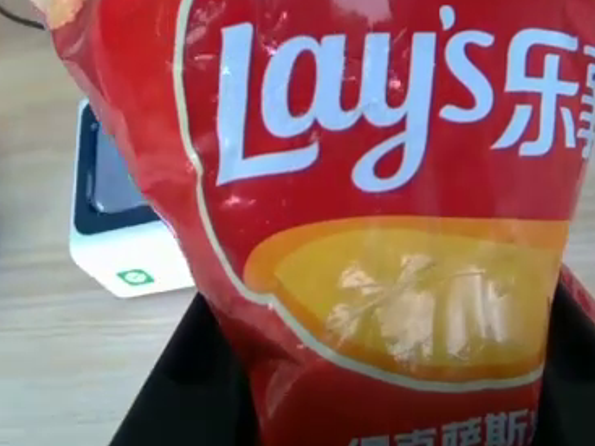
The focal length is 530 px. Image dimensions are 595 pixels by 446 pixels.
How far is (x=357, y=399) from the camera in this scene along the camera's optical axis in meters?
0.070

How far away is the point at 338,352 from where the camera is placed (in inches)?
2.75

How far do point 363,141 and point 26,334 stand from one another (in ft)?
1.120

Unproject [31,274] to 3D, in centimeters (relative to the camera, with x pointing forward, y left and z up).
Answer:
(36.2, 17.6, -3.5)

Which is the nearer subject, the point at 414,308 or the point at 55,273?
the point at 414,308

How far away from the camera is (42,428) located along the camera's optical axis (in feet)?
1.030

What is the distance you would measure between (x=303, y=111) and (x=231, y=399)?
43 mm

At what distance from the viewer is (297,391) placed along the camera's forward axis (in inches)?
2.83

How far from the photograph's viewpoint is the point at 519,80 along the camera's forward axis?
0.212ft

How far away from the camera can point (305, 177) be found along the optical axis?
66 mm

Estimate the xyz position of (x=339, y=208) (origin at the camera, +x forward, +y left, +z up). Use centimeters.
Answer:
(6.7, -0.6, 0.2)

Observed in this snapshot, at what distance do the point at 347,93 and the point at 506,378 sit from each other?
0.148 ft

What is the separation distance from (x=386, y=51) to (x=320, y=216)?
2.1cm

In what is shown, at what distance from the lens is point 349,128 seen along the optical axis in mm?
65

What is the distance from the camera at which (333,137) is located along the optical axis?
65 millimetres

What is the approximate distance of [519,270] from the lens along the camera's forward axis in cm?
7.0

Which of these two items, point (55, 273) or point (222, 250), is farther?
point (55, 273)

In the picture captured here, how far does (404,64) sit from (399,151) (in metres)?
0.010

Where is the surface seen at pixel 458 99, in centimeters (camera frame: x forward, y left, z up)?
(6.5, -2.0, 1.5)

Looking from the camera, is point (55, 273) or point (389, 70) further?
point (55, 273)
